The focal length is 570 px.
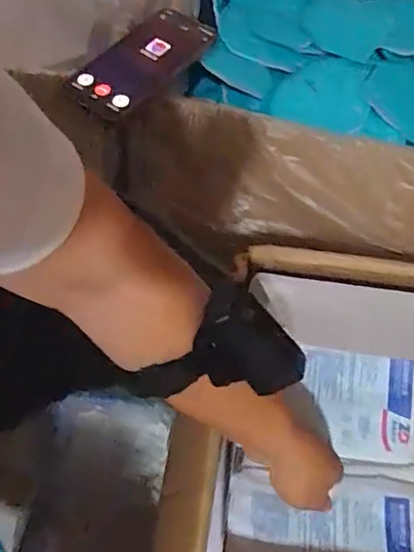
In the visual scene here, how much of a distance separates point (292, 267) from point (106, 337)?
0.212 m

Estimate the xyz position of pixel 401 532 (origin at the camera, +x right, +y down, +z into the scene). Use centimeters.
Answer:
(17.4, 22.9, 51.4)

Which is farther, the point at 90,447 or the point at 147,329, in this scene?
the point at 90,447

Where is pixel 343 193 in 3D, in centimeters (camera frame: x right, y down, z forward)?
(13.5, -8.2, 56.0)

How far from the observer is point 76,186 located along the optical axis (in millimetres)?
271

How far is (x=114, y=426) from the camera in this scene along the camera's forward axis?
3.082ft

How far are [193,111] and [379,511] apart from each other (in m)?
0.408

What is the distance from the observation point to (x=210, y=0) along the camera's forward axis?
675 mm

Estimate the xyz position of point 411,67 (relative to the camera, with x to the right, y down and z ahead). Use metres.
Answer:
(0.244, -0.248, 0.670)

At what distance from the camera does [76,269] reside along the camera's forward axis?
29.0 cm

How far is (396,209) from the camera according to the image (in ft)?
1.852

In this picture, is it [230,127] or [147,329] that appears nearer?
[147,329]

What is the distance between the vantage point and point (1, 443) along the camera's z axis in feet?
3.101

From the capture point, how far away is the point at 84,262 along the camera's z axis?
289mm

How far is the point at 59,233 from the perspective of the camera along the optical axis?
26.7 centimetres

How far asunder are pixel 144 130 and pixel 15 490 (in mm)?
650

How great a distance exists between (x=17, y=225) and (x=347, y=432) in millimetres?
418

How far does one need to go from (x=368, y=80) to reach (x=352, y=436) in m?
0.400

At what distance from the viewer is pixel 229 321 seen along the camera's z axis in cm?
30.4

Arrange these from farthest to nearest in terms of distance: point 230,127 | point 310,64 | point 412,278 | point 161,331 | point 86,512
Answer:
point 86,512
point 310,64
point 230,127
point 412,278
point 161,331

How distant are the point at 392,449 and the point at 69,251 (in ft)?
1.341

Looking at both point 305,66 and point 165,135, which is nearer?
point 165,135

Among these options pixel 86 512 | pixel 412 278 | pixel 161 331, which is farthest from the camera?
pixel 86 512
